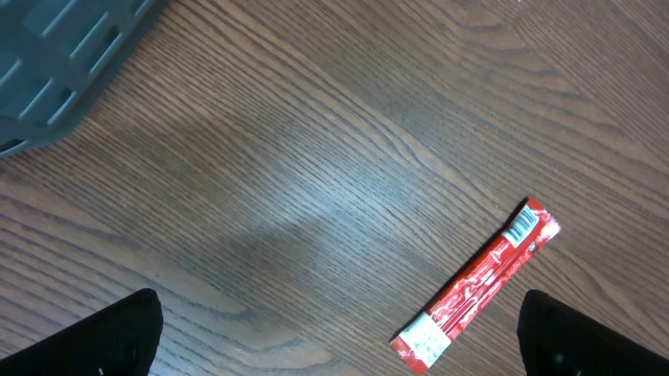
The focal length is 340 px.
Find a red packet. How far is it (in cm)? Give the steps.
Position in the image: (423, 339)
Edges: (461, 272), (489, 299)
Span in pixels = √((489 − 461)² + (299 − 272)²) = 39 px
True span ≈ 2.8 cm
Depth = focal length × true span / span in pixels = 340 × 2.8 / 39 = 24.4 cm
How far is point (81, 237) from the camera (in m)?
0.199
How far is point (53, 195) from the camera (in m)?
0.196
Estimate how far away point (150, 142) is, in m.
0.208
